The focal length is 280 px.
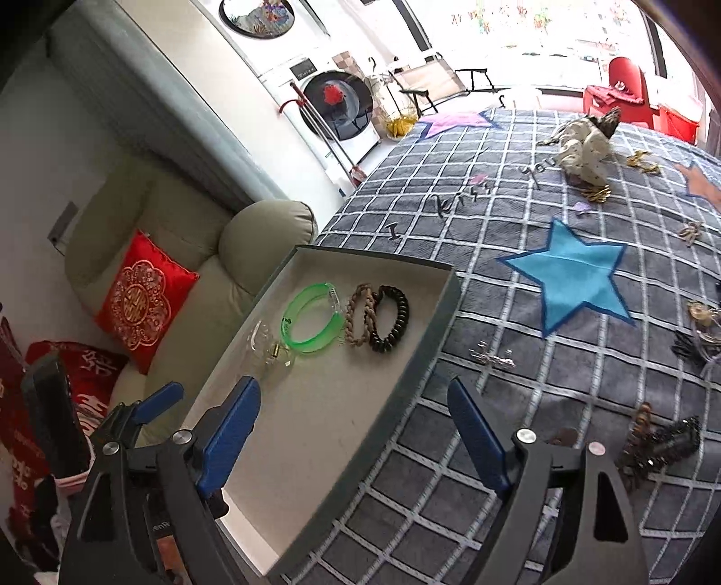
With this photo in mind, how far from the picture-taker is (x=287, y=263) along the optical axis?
33.6cm

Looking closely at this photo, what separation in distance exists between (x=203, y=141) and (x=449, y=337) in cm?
93.7

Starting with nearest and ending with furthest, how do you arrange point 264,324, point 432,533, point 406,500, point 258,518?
1. point 432,533
2. point 406,500
3. point 258,518
4. point 264,324

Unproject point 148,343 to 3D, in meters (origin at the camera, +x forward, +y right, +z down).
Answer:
(0.743, -0.687, 0.119)

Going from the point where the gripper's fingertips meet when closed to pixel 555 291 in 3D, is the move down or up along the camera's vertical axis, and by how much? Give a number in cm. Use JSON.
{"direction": "up", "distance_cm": 5.0}

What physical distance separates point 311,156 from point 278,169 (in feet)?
0.70

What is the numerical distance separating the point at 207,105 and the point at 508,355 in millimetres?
1041

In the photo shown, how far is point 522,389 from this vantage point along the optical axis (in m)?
0.16

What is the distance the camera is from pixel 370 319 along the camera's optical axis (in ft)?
0.76

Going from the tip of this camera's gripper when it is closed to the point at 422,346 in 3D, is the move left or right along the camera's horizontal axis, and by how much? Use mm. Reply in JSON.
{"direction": "right", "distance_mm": 47}

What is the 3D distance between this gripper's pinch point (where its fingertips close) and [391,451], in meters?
0.09

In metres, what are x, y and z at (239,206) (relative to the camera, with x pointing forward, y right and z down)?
(0.978, -0.447, -0.398)

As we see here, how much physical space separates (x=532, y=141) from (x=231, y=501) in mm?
597

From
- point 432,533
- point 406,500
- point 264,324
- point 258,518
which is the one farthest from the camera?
point 264,324

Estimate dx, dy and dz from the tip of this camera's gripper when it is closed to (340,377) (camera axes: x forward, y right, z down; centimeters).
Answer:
(10.7, -1.1, 2.5)

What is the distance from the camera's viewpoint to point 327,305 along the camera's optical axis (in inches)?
11.45

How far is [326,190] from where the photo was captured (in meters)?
1.24

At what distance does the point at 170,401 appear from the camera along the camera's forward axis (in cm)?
20.1

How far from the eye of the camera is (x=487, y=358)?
0.611 feet

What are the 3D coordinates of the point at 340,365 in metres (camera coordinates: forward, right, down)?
(0.243, -0.011, 0.052)

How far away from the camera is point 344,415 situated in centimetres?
21.4

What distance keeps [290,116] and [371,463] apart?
1.35 m

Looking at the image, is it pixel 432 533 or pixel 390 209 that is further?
pixel 390 209

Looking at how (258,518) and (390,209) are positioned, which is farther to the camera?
(390,209)

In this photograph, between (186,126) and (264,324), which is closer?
(264,324)

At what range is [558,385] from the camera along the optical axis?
0.483 feet

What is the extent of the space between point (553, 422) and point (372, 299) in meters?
0.18
